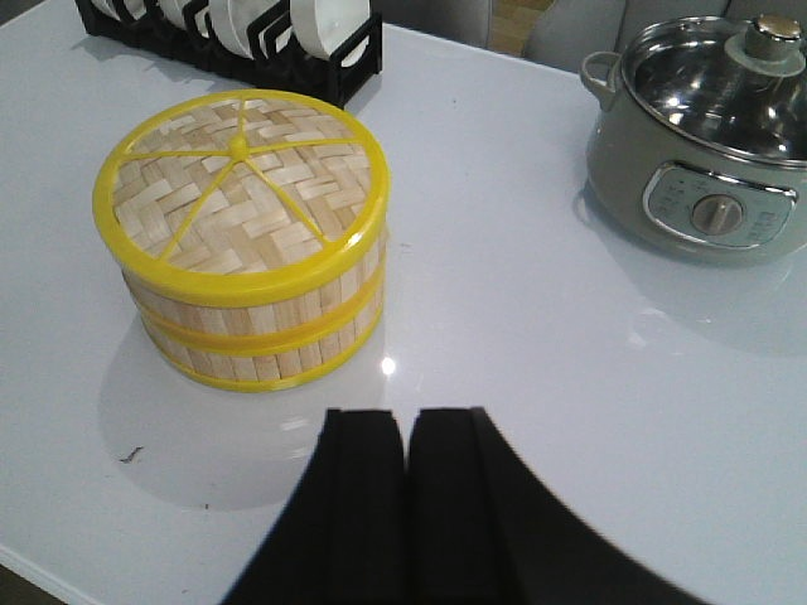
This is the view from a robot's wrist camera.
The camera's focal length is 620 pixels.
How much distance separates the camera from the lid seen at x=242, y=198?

It's 44.5 cm away.

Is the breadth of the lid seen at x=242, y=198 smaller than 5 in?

no

